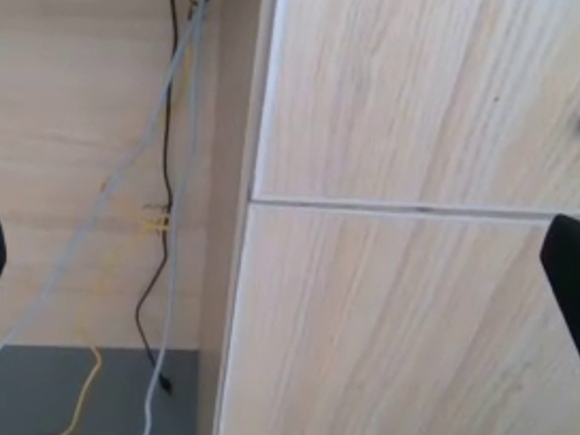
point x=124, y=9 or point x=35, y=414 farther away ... point x=35, y=414
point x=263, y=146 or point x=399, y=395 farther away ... point x=399, y=395
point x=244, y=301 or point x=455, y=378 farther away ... point x=455, y=378
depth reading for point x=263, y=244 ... 39.2 centimeters
